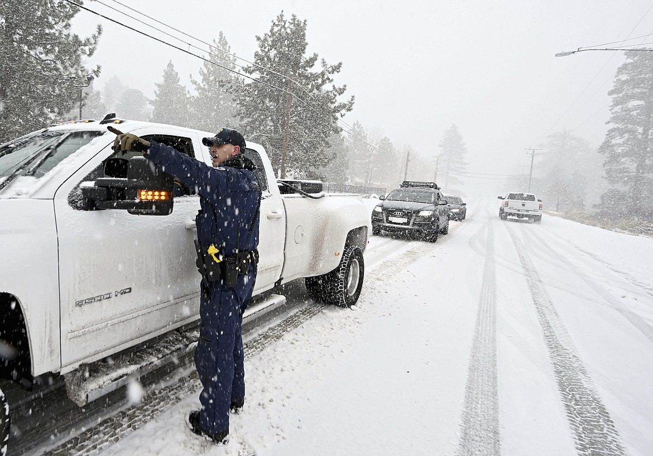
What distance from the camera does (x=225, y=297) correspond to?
2148mm

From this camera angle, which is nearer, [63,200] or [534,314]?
[63,200]

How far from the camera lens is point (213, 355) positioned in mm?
2152

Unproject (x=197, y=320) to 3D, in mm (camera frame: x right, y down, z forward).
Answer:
(-1076, 772, 2854)

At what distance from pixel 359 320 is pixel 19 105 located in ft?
51.4

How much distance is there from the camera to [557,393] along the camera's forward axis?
3098 mm

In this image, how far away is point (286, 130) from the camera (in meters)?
22.3

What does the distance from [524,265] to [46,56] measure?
18789mm

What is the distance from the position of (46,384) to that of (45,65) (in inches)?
632

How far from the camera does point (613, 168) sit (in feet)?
120

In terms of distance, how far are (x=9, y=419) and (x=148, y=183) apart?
4.17 feet

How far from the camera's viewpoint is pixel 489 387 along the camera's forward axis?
3.11 meters

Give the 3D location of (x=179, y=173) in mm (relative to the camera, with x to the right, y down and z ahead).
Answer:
(-779, -291, 1822)

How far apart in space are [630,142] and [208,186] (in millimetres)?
47734

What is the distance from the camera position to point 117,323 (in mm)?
2018

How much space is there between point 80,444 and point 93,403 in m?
0.43

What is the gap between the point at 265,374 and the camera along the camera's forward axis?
3.01 meters

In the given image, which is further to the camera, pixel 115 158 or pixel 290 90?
pixel 290 90

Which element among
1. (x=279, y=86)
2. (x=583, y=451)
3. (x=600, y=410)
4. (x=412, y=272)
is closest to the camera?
(x=583, y=451)

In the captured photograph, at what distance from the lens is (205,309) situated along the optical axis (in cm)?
218

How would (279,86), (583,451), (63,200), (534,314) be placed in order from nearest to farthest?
(63,200) < (583,451) < (534,314) < (279,86)

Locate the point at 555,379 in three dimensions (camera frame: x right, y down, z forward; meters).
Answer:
(2.23, 1.47, 3.33)

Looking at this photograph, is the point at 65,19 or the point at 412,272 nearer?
the point at 412,272
